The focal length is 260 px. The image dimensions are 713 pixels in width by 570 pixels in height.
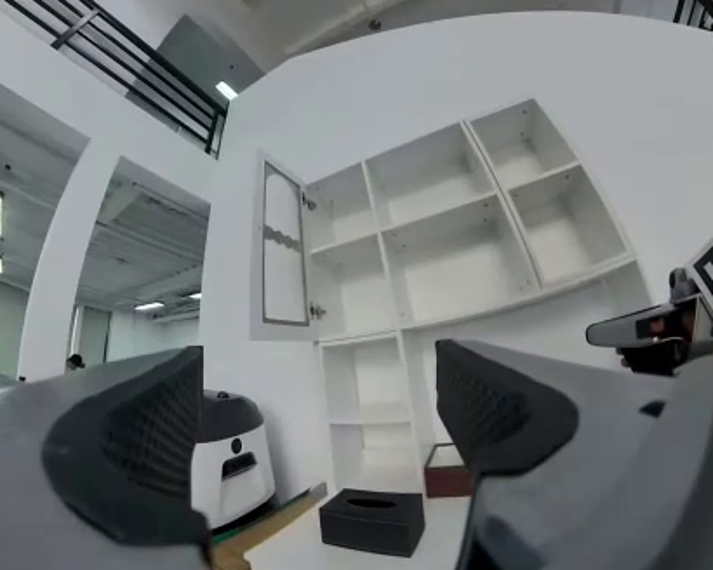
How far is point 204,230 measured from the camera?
253.4 centimetres

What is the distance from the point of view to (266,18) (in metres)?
2.820

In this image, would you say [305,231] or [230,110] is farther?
[230,110]

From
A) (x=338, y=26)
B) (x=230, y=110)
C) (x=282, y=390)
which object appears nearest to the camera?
(x=282, y=390)

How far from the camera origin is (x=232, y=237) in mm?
1553

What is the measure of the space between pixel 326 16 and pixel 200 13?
230.7 centimetres

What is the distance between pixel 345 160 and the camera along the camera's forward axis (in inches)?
50.67

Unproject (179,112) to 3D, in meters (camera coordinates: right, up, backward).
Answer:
(-1.661, 1.565, -1.766)

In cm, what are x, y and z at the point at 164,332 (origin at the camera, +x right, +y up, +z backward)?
(-468.0, -142.0, -565.9)

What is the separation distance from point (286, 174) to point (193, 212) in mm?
1421

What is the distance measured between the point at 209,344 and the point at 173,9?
3872 mm

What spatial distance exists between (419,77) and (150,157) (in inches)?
71.27

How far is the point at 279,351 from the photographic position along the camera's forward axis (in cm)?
123.2

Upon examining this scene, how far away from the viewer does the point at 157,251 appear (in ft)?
8.941

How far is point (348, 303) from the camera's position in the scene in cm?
113.4

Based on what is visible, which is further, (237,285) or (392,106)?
(237,285)

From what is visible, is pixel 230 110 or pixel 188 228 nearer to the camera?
pixel 230 110

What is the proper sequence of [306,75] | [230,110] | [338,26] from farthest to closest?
[338,26]
[230,110]
[306,75]

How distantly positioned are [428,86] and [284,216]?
1097 mm

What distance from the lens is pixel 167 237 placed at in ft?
8.183

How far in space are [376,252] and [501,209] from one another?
19.27 inches

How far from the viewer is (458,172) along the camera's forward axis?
1023 millimetres

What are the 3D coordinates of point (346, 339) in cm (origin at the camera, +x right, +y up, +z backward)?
(-2.8, -17.3, -84.3)
